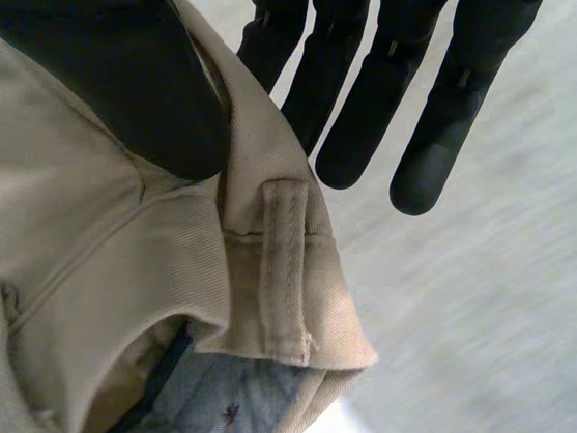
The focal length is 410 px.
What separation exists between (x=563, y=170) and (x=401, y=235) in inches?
7.95

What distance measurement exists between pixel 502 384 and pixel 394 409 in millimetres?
138

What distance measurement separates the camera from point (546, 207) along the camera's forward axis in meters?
0.482

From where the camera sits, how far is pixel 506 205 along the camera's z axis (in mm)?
498

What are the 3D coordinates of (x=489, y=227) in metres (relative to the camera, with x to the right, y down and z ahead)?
(0.248, 0.013, 0.505)

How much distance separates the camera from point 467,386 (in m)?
0.512

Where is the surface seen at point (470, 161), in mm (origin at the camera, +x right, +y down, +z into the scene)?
(231, -70, 515)

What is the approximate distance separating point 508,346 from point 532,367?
3.3 centimetres

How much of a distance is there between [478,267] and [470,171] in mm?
121

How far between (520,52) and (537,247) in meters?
0.239

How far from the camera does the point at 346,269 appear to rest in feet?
1.877

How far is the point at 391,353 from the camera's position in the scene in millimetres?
546

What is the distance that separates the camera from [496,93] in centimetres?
50.4

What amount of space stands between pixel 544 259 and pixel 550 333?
86 mm

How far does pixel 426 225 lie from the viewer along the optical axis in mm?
533

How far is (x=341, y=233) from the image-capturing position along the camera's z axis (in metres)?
0.578

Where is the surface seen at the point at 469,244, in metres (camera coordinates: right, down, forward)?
(0.227, 0.036, 0.513)

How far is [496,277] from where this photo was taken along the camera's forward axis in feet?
1.648
